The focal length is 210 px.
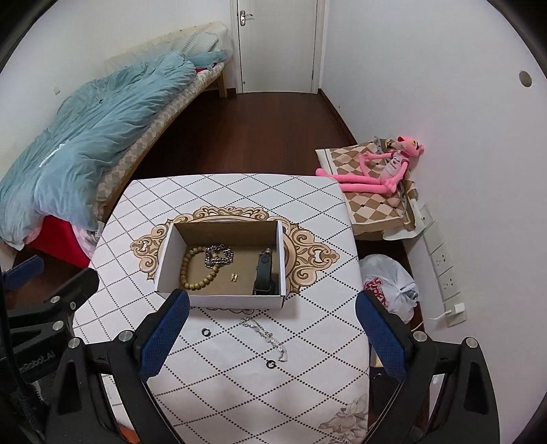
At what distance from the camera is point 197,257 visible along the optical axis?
1.169 ft

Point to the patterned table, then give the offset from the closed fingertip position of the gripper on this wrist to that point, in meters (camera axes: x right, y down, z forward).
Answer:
[239,382], offset (-0.048, 0.177, 0.113)

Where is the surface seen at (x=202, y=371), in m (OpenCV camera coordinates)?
(-0.102, 0.205, 0.248)

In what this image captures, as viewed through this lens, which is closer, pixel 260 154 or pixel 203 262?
pixel 203 262

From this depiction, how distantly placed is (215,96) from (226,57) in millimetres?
562

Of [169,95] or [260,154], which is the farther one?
[260,154]

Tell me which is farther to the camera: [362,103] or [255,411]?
[362,103]

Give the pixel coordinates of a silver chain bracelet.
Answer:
[218, 256]

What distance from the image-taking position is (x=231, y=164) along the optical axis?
3.951 ft

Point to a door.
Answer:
[277, 44]

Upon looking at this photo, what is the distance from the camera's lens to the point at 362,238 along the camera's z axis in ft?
2.458

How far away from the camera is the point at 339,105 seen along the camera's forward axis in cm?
147.3

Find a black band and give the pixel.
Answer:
(264,275)

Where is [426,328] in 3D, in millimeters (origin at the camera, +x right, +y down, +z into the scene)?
(568, 354, 561)

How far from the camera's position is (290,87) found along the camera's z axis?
197.1cm

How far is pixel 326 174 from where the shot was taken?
78.7 centimetres

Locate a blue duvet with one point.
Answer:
(85, 136)

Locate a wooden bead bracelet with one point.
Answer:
[196, 269]

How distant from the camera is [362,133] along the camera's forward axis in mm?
1124

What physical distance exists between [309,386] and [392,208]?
27.71 inches

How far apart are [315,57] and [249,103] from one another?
36.08 inches

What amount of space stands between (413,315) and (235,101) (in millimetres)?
2250

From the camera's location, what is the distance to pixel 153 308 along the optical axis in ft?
0.985
